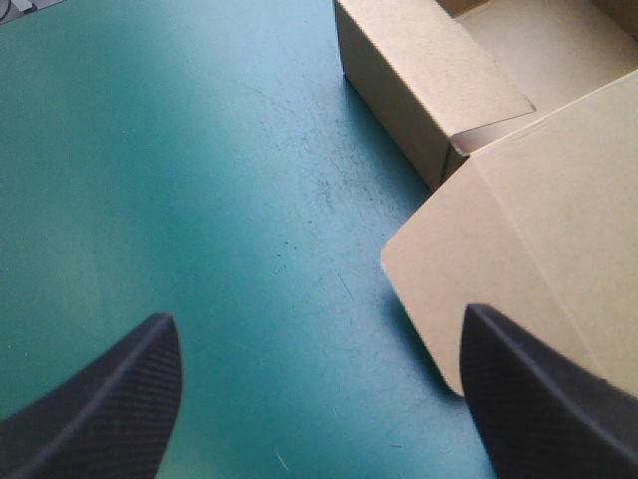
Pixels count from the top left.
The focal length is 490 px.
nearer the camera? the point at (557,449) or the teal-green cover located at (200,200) The point at (557,449)
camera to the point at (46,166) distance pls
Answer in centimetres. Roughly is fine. 52 cm
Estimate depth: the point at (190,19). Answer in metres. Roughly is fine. 0.59 m
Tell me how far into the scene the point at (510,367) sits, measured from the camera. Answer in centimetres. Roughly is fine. 9 cm
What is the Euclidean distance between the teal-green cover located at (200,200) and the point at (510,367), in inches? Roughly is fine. 17 in
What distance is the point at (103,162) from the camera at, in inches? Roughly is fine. 20 in
